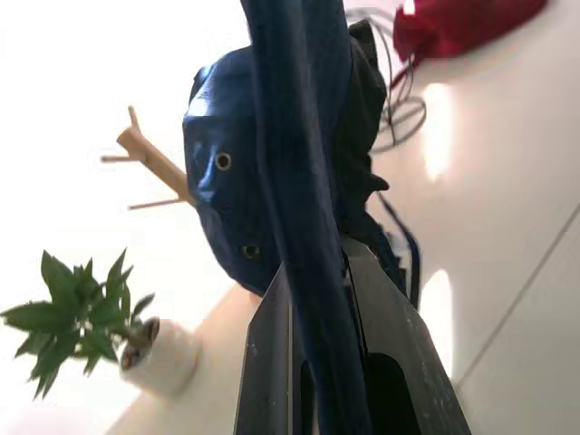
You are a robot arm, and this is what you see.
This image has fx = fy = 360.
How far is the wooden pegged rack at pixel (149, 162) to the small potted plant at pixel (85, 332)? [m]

Just about 0.236 metres.

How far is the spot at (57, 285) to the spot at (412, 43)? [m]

Just about 0.746 metres.

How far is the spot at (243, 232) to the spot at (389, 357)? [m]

Just about 0.073 metres.

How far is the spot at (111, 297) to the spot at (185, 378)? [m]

Just about 0.152 metres.

